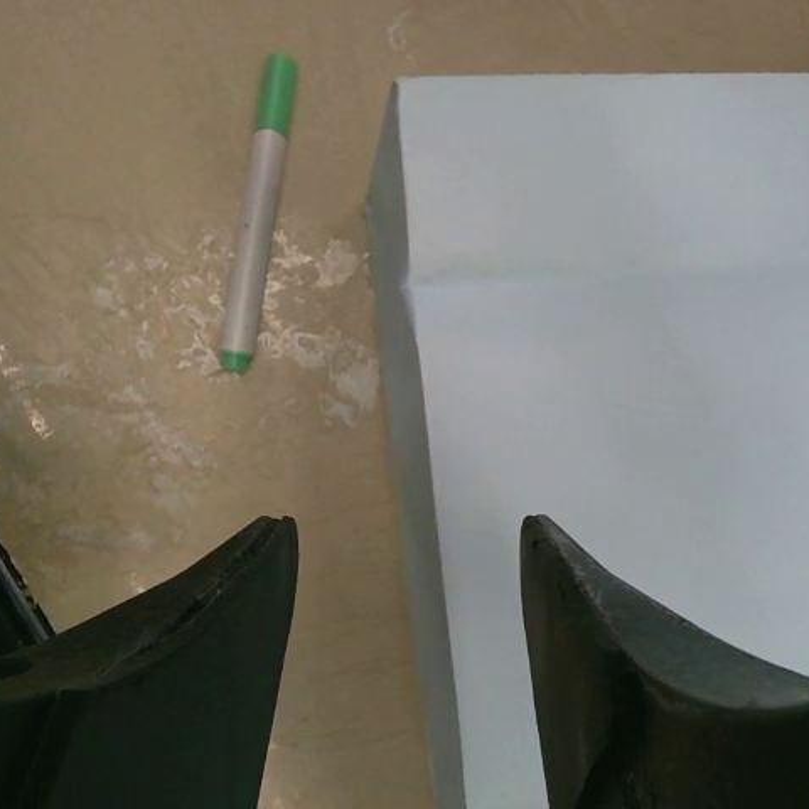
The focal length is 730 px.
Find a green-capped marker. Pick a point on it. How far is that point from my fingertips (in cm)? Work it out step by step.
Where the fingertips would meet: pixel (407, 529), depth ≈ 14.8 cm
Green-capped marker: pixel (282, 71), depth ≈ 28.1 cm
Forward = object depth - fingertip depth = 28.1 - 14.8 = 13.3 cm
Right of the fingertips ≈ -5.5 cm
Down from the fingertips ≈ -15.6 cm
Straight-line distance = sqrt(forward^2 + right^2 + down^2) = sqrt(13.3^2 + (-5.5)^2 + (-15.6)^2) = 21.2 cm
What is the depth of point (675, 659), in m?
0.08
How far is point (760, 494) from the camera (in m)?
0.21
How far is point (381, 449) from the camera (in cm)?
30.0
